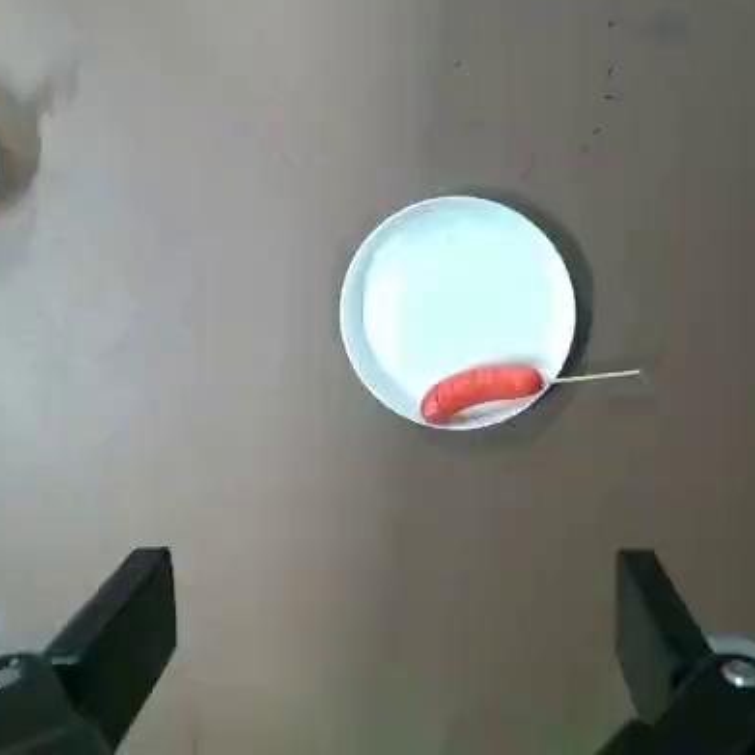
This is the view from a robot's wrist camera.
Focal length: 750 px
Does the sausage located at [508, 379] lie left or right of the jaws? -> Right.
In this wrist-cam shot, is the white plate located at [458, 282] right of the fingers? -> yes
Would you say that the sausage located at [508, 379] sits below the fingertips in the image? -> No.
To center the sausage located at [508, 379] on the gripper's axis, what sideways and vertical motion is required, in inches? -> To line the gripper up with the sausage located at [508, 379] in its own frame, it should move 2.3 in right and 2.3 in down.
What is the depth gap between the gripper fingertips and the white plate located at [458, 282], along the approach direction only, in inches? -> The white plate located at [458, 282] is 17.6 in ahead.
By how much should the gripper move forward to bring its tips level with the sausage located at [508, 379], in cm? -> Around 41.9 cm to go.
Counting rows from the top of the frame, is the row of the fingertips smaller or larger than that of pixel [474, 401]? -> The row number is larger for the fingertips.
